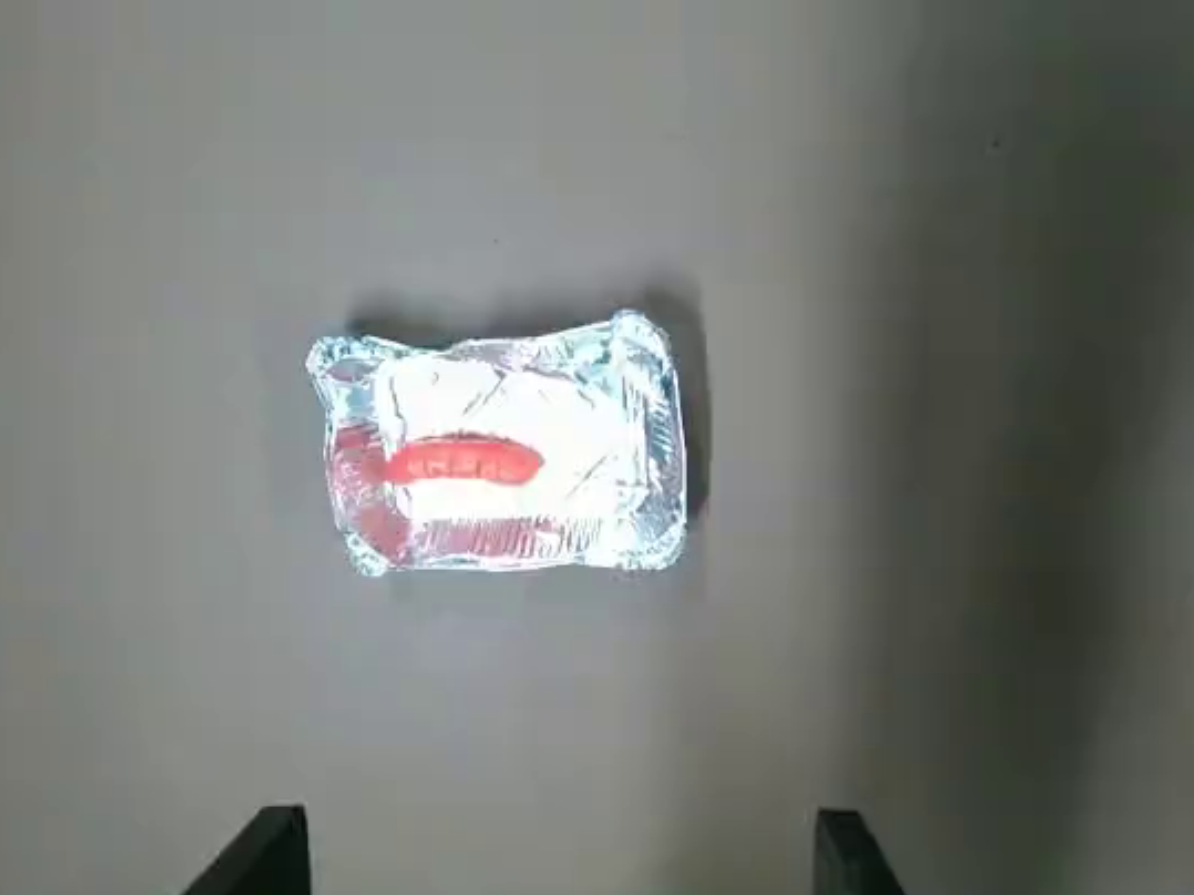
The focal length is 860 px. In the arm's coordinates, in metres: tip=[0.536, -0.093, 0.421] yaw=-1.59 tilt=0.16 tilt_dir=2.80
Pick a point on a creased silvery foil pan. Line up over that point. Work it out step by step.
Creased silvery foil pan: at (492, 455)
Going straight down, the gripper lands at: (644, 444)
Gap right in the picture ≈ -0.098 m
Gap up in the picture ≈ -0.008 m
Picture right, in the arm's axes = (cos(yaw), sin(yaw)) = (cos(-1.59), sin(-1.59)) = (-0.019, -1.000)
Picture up, in the arm's axes = (-sin(yaw), cos(yaw)) = (1.000, -0.019)
Move = gap right × picture right + gap up × picture up = -0.098 × (-0.019, -1.000) + (-0.008) × (1.000, -0.019) = (-0.006, 0.098) m
New position = tip + move = (0.536, -0.093) + (-0.006, 0.098) = (0.530, 0.005) m
Length of the move = √((-0.006)² + 0.098²) = 0.098 m
Lined up already (within 0.02 m)? 0.098 ≥ 0.02, so no
